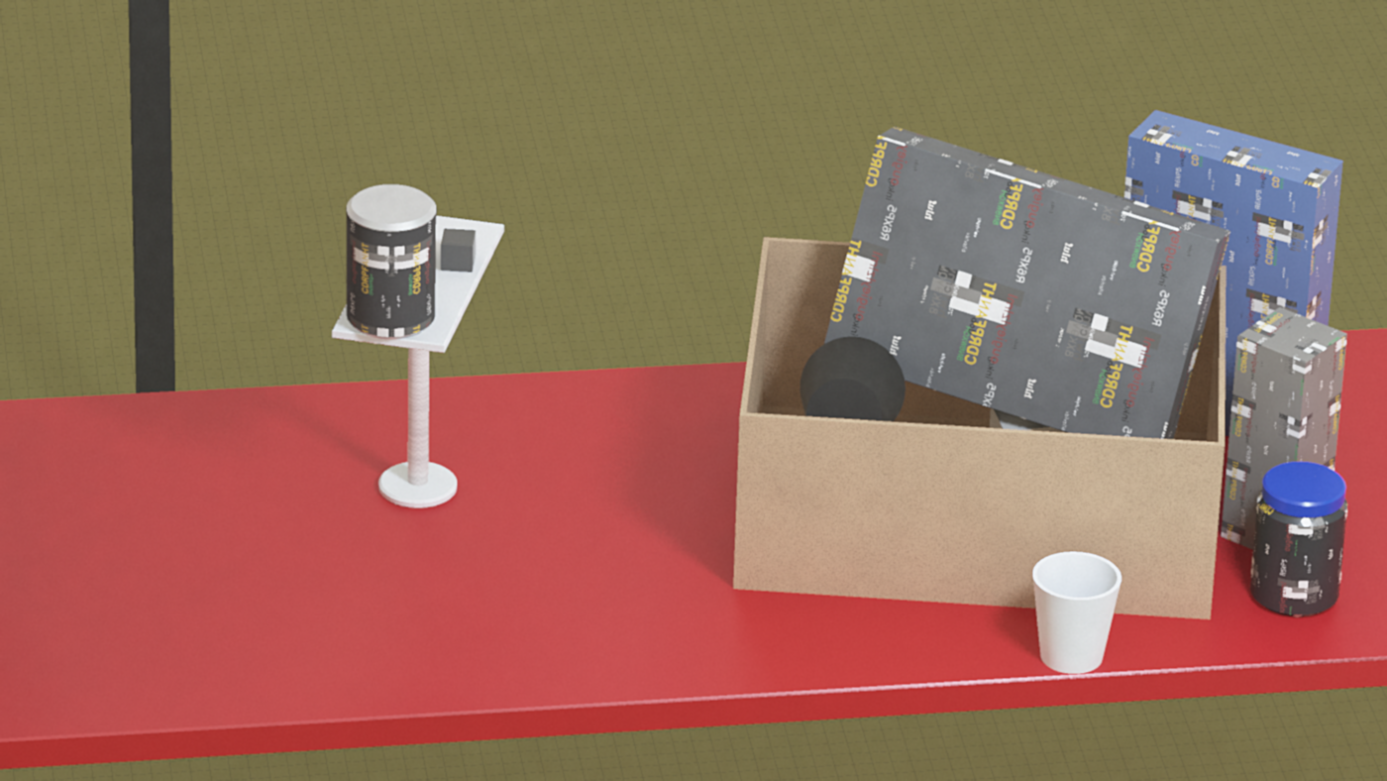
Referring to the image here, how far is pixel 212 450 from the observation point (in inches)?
219.38

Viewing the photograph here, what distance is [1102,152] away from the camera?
791.8 centimetres

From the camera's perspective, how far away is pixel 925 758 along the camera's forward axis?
22.211ft

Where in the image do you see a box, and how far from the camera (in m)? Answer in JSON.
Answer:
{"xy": [1027, 288], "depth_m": 5.453}

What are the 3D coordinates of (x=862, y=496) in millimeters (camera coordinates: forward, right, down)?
(5349, 140, 88)

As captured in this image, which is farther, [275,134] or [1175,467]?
[275,134]

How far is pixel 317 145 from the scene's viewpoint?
310.14 inches

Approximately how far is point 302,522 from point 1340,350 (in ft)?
2.92

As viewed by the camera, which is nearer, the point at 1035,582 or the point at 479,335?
the point at 1035,582

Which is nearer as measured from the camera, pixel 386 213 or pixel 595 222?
pixel 386 213

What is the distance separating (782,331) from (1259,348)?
45.9 centimetres

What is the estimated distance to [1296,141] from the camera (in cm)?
795.6

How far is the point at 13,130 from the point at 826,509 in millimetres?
2732

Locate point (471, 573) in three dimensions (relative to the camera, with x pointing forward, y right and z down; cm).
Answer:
(541.5, -18.7, 15.4)

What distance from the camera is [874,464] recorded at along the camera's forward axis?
5333 millimetres

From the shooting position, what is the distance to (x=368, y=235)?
17.318 feet

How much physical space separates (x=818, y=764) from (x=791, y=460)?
1.46m

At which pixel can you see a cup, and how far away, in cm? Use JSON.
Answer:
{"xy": [1074, 609], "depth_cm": 526.5}

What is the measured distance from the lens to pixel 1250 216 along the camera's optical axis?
5522mm
